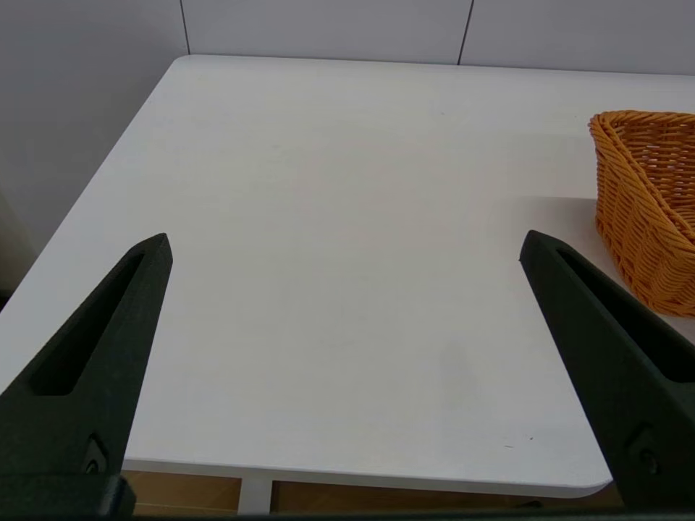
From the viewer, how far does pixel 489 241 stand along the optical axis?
0.42 m

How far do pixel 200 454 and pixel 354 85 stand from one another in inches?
20.13

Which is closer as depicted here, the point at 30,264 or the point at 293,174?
the point at 293,174

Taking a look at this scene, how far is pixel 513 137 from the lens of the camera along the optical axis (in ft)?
1.83

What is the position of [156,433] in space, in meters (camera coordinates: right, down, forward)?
(-0.116, 0.104, 0.272)

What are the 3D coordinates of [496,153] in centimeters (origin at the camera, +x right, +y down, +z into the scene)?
(16.5, -11.9, 53.2)

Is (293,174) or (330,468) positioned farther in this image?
(293,174)

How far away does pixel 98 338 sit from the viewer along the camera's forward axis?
84 millimetres

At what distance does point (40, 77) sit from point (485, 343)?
2.547 ft

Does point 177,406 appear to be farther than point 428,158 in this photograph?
No

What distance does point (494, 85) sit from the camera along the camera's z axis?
658 millimetres

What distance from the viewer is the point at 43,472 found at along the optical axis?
0.06 m

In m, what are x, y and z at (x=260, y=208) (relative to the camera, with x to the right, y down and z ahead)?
(-0.082, -0.048, 0.431)

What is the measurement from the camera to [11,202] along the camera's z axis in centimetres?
90.6

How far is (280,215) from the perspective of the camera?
16.78 inches

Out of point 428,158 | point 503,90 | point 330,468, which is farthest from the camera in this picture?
point 503,90

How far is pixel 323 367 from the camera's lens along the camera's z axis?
31.6 centimetres

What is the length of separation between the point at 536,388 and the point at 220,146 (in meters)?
0.38

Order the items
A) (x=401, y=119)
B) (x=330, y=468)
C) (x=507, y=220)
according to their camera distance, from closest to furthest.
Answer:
(x=330, y=468) < (x=507, y=220) < (x=401, y=119)

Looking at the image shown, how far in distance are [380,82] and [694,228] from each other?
0.40 meters

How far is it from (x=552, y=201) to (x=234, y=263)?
31.6 centimetres

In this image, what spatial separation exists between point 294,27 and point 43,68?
0.40 metres

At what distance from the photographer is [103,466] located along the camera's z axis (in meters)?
0.07
